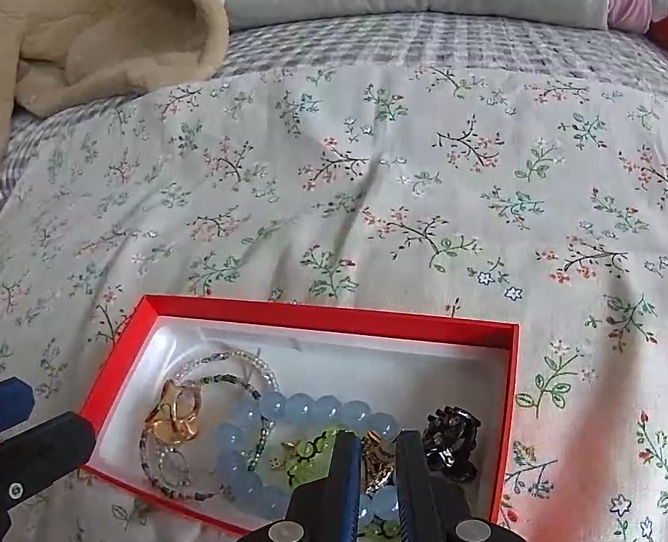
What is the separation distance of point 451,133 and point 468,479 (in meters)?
0.295

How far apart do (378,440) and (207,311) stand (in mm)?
104

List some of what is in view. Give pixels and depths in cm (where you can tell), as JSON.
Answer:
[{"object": "black ornament", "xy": [451, 438], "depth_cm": 13.2}, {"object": "red box", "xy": [334, 318], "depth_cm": 18.2}, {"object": "thin beaded strand", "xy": [232, 362]}, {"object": "pale blue bead bracelet", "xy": [305, 406]}, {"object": "green charm bracelet", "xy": [312, 449]}]

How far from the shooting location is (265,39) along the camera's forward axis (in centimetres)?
60.4

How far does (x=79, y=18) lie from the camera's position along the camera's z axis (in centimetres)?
72.0

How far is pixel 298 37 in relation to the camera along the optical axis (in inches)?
22.56

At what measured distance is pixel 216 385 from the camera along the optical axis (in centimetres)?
19.5

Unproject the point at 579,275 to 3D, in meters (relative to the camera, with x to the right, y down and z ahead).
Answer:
(0.140, -0.001, 0.232)

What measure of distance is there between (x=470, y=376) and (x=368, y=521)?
6.5 cm

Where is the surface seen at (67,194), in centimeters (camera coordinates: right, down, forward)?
(-33.7, -10.7, 49.3)

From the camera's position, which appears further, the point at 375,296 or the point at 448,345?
the point at 375,296

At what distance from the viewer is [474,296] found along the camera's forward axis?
235 mm

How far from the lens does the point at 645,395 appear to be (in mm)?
167

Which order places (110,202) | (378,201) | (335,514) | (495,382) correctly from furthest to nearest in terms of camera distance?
(110,202)
(378,201)
(495,382)
(335,514)

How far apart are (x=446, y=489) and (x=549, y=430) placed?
115mm

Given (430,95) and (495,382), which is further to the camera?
(430,95)

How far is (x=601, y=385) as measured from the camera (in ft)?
0.600

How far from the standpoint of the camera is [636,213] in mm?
277
